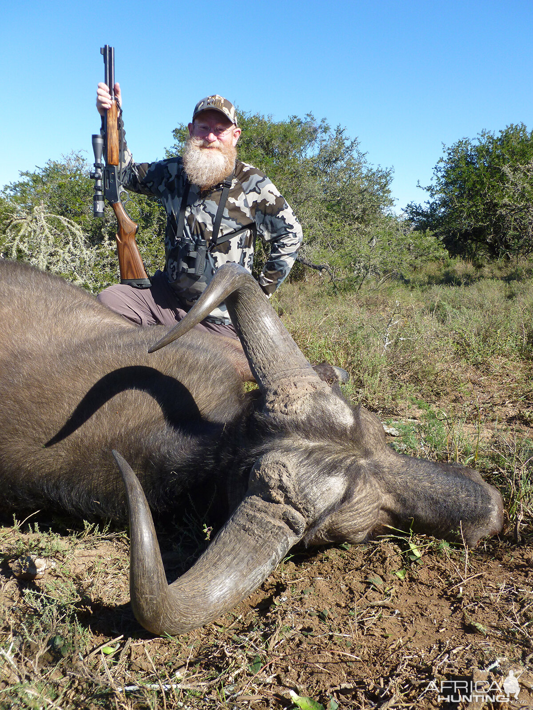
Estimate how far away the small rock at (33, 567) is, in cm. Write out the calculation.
Edge pixels: (10, 564), (55, 564)
Actual size ~ 22.9 cm
Size in the image = 55 - 10 = 45 px
Focal length ~ 490 px
Distance = focal length * actual size / size in the image = 490 * 22.9 / 45 = 249.4 cm
